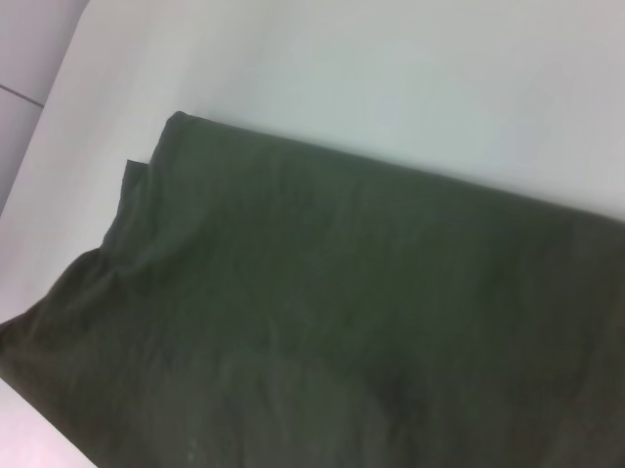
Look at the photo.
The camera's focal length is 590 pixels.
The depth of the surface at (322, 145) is 389 mm.
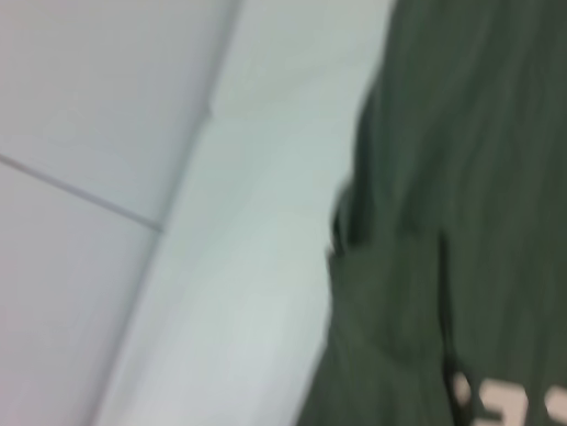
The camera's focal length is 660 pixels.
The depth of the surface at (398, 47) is 529 mm.
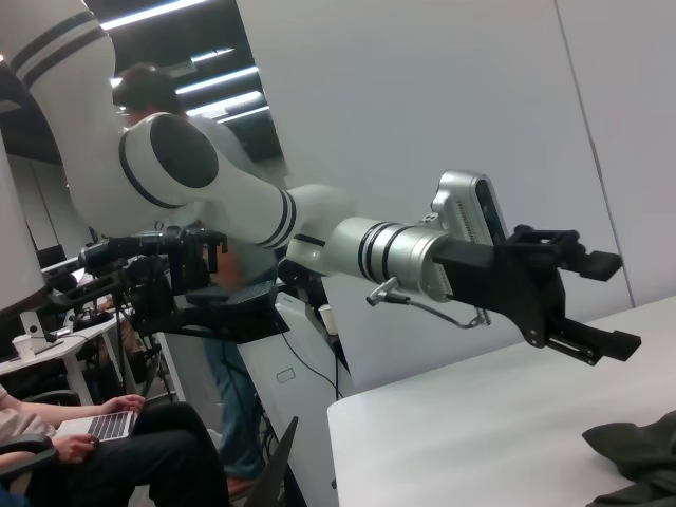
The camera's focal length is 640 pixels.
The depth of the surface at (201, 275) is 2040 mm.
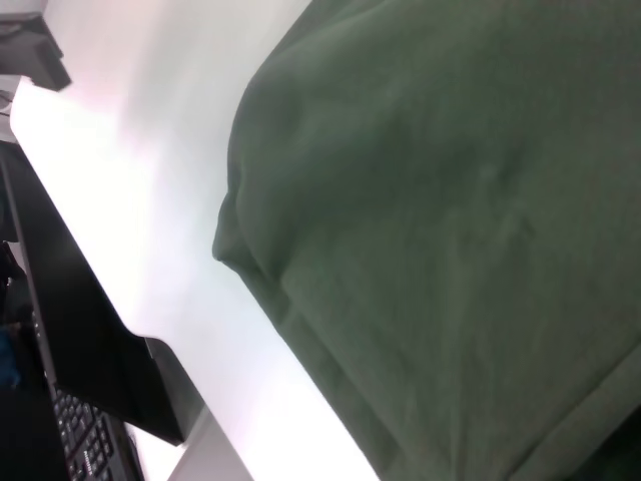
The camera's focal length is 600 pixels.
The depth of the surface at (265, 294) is 285 mm.
